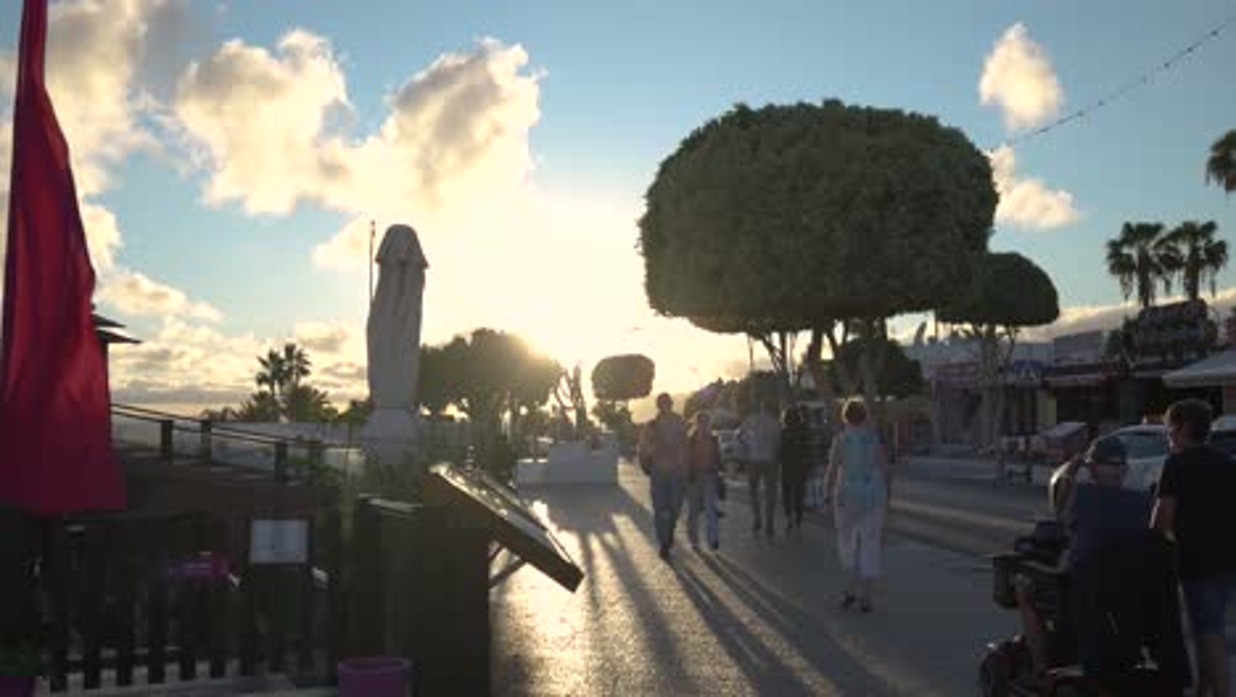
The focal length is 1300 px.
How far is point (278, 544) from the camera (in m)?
6.816
